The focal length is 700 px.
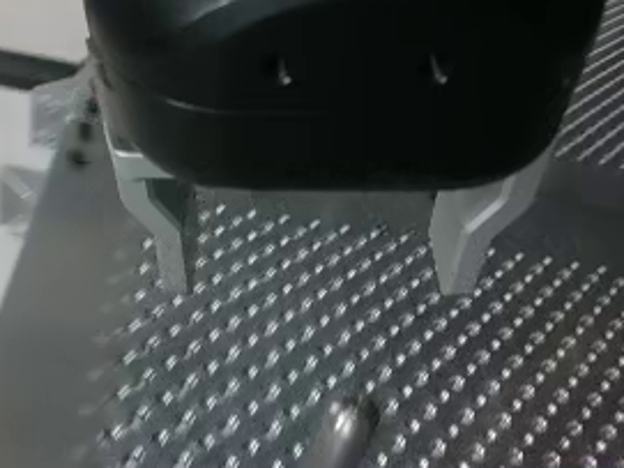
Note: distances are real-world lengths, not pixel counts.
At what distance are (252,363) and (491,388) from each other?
0.131 metres

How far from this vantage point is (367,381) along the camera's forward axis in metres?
0.356

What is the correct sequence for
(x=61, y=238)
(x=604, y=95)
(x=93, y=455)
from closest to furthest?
(x=93, y=455) → (x=61, y=238) → (x=604, y=95)

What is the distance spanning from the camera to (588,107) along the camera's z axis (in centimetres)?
67.9

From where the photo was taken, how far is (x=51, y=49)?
55.8 centimetres

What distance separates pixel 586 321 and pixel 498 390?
0.329ft

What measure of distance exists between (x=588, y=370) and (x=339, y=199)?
179 millimetres

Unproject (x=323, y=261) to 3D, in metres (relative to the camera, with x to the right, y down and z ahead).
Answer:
(0.007, 0.016, 0.415)

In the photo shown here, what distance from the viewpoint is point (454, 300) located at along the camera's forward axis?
1.377ft

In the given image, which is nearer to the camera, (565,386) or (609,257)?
(565,386)

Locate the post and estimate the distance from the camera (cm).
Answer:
(337, 439), 14.2 cm

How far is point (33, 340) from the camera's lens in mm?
320

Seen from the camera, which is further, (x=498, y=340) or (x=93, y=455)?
(x=498, y=340)

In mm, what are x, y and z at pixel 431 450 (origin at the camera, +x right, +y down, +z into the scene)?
(56, 103, 336)

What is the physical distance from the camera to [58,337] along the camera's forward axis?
324mm

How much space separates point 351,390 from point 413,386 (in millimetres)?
35

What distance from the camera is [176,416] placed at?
0.310 metres

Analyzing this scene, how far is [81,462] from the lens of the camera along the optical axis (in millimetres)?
282
